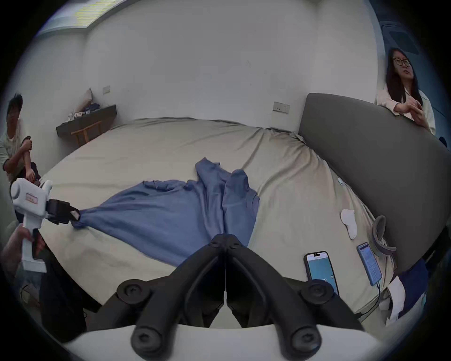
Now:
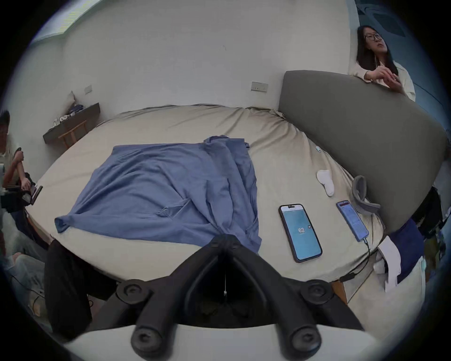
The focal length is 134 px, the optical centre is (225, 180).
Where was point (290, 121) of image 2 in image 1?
[311, 146]
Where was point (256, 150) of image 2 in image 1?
[281, 181]
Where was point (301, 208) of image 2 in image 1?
[325, 256]
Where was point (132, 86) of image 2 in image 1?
[152, 93]
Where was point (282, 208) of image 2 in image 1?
[308, 257]
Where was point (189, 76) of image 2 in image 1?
[210, 90]
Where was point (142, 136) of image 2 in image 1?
[156, 149]
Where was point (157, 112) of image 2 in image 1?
[175, 124]
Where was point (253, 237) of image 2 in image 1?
hidden
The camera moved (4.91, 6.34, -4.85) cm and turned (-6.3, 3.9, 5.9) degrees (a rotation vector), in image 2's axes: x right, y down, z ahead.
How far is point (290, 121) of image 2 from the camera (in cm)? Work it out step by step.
In image 1: (311, 146)
Lens distortion: too large to triangulate
Depth by eye ≈ 105.1 cm
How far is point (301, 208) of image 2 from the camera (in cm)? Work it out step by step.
In image 1: (325, 256)
Lens distortion: too large to triangulate
Depth by eye ≈ 33.8 cm
